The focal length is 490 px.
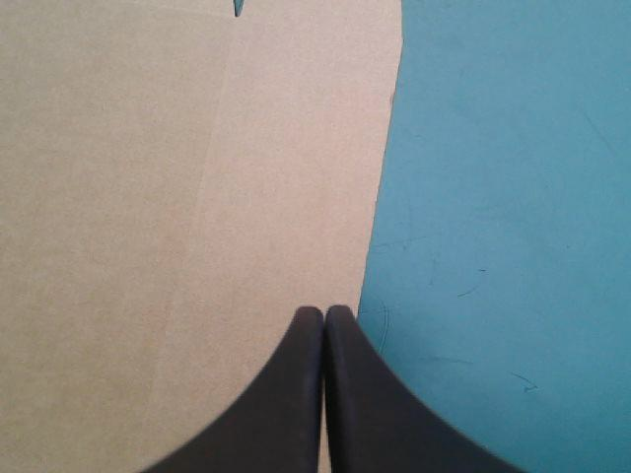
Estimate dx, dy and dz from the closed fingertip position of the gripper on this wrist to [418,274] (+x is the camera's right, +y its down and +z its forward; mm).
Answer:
(57, 2, 153)

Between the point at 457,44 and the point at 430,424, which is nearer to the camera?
the point at 430,424

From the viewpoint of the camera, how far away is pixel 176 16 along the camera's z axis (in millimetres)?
311

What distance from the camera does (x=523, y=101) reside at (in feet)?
0.954

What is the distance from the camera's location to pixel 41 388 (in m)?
0.271

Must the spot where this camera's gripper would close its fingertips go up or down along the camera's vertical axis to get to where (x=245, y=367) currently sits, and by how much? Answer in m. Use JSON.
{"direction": "down", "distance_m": 0.053}

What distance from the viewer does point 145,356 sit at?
27.3 cm

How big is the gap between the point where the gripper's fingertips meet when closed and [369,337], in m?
0.155

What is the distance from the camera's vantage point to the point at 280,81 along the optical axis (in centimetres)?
30.0

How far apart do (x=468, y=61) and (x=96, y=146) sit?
231mm

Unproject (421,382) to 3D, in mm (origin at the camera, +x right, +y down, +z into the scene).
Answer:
(58, 92, 265)

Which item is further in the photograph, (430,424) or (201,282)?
(201,282)

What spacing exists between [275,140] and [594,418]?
0.231 meters

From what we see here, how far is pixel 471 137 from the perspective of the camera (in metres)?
0.288

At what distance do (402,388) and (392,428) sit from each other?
0.042 feet

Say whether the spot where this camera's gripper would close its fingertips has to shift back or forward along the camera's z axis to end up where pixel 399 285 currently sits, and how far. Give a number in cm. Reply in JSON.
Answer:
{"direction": "forward", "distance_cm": 15.2}

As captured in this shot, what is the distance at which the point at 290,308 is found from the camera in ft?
0.899

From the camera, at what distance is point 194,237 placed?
0.931 ft

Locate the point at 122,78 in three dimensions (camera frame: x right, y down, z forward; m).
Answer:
(-0.119, -0.084, 0.304)

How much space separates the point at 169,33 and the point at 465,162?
7.86 inches

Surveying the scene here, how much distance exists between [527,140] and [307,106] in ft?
0.431

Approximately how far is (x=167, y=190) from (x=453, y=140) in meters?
0.172

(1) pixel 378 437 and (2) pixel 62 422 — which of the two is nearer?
(1) pixel 378 437

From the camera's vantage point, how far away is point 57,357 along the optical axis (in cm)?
27.4

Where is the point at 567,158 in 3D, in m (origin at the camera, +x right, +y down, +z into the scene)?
(0.146, -0.032, 0.284)
